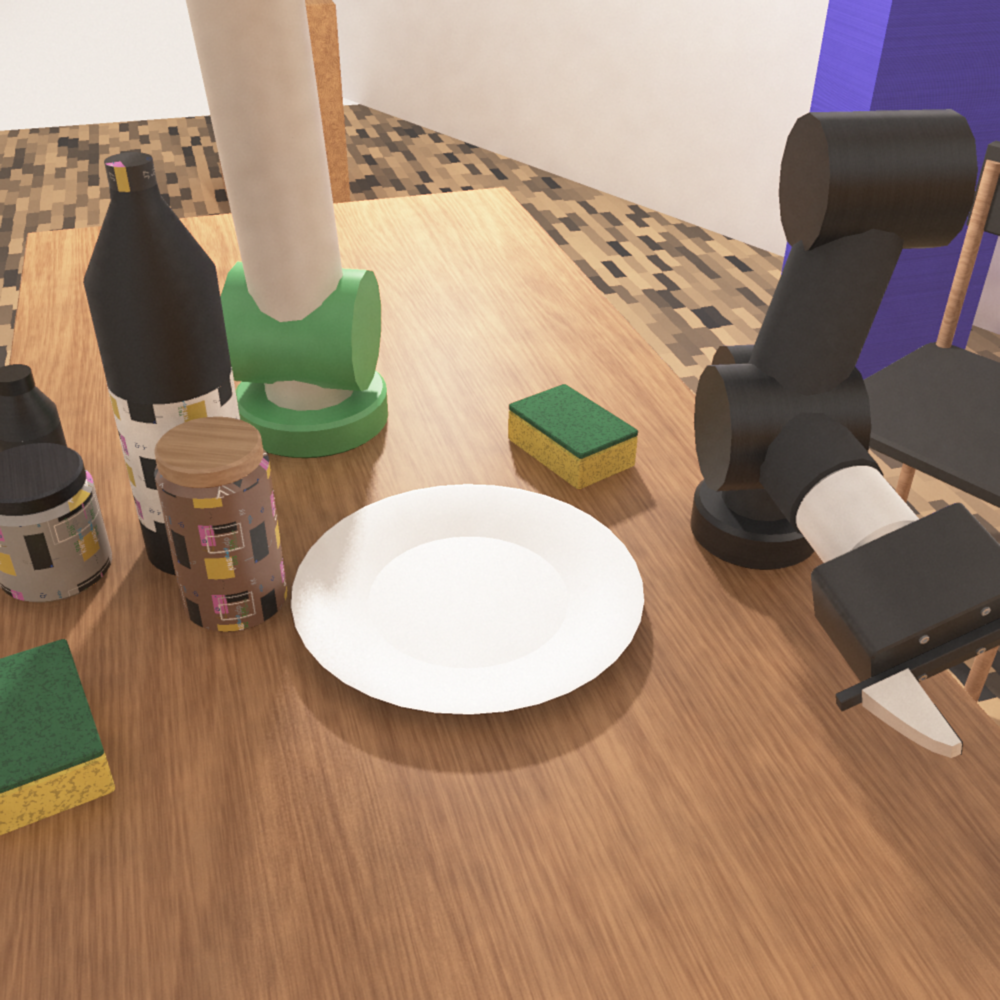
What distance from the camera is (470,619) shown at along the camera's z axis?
2.565ft

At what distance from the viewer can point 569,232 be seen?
12.364 feet

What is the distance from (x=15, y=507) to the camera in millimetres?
744

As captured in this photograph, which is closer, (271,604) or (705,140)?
(271,604)

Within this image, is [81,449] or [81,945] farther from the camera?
[81,449]

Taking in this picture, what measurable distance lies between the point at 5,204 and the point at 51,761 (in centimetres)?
388.4

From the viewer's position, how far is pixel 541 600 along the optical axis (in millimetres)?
800

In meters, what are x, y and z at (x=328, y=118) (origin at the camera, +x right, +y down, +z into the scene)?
(-0.588, -1.309, 3.631)

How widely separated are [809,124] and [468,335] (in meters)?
0.597

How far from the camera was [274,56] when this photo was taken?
75.3 cm

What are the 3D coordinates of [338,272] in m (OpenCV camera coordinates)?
(-0.139, -0.196, 0.910)

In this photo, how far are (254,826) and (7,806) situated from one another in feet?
0.467

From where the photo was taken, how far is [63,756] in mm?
627

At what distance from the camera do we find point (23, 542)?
2.487ft

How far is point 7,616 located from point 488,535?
369 mm

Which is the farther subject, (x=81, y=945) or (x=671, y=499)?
(x=671, y=499)

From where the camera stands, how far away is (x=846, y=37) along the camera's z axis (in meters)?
2.342
